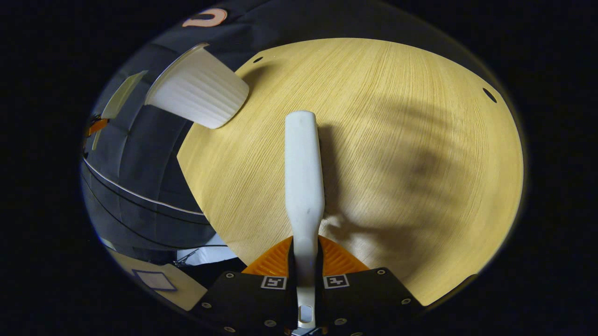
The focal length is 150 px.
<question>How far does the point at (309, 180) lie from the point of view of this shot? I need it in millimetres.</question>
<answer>111mm</answer>
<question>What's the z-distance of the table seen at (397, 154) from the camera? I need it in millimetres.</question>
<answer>139mm</answer>
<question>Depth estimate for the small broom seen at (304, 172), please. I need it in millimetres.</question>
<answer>114mm</answer>
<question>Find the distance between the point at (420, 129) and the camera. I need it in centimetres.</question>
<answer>12.8cm</answer>
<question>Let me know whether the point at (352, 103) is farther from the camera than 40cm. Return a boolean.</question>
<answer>false</answer>
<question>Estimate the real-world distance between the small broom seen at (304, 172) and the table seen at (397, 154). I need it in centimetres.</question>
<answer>10.9cm</answer>
